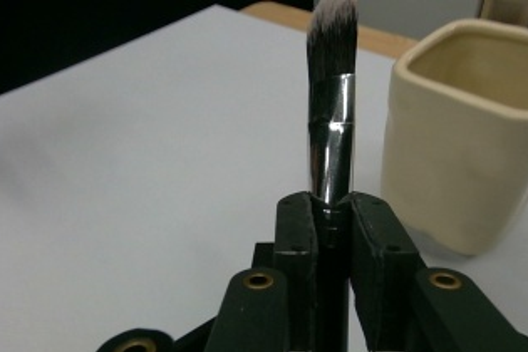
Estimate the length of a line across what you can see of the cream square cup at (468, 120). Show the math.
Actual size ≈ 12.6 cm
Edges: (411, 227), (519, 28)
Apparent size = √((519 - 411)² + (227 - 28)²) = 226 px
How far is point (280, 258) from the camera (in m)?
0.070
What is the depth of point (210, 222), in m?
0.267
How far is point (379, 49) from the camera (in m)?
0.465
